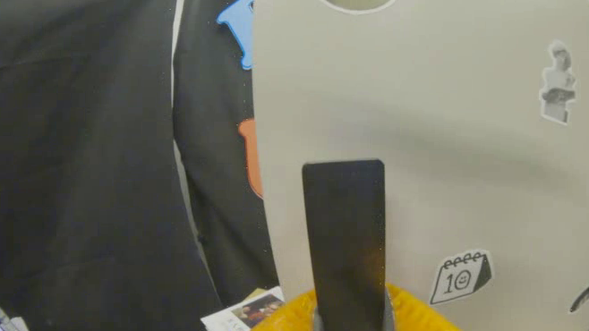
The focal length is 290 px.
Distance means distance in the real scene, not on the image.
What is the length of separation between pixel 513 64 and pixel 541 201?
0.399ft

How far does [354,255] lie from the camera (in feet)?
0.40

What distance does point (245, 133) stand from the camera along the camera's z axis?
1011mm

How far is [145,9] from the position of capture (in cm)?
88.8

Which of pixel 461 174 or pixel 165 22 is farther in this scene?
pixel 165 22

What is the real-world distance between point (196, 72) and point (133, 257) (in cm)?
86.2

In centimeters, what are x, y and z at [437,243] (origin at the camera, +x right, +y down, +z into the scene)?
(9.2, 5.9, 16.5)

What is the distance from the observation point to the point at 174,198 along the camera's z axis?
42.42 inches

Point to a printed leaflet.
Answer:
(244, 315)

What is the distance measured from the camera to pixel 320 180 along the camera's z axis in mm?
122

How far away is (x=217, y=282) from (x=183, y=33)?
1273mm

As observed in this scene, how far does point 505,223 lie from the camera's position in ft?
0.53

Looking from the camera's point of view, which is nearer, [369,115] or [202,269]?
[369,115]

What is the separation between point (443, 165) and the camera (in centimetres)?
15.9

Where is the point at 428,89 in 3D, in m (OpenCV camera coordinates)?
(0.077, -0.053, 0.151)

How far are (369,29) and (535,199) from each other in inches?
7.19

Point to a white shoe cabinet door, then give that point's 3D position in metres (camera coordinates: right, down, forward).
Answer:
(459, 145), at (0.101, -0.015, 0.157)

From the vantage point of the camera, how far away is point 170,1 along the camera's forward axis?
3.163 feet

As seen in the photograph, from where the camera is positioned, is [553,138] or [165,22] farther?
[165,22]
